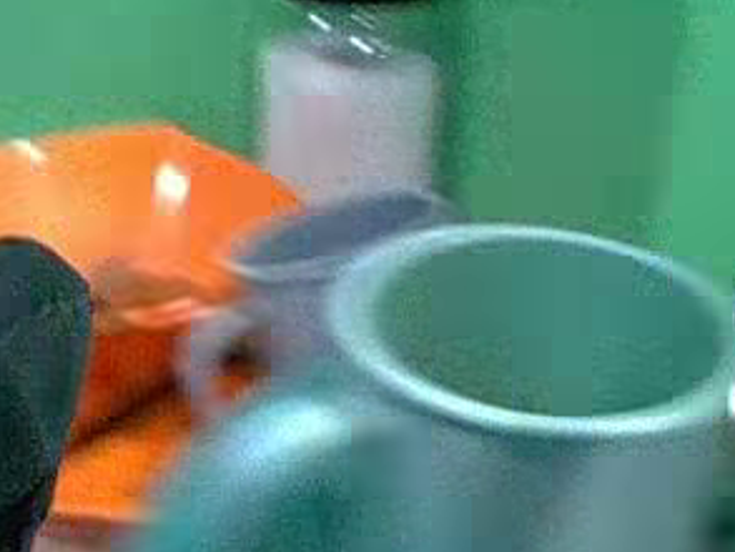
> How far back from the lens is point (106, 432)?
365 mm from the camera.
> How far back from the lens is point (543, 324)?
218 mm from the camera.
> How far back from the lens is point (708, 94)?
371 mm from the camera.
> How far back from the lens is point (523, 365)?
218 mm from the camera.
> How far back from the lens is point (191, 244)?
469 mm from the camera.
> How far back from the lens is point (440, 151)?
537 mm from the camera.
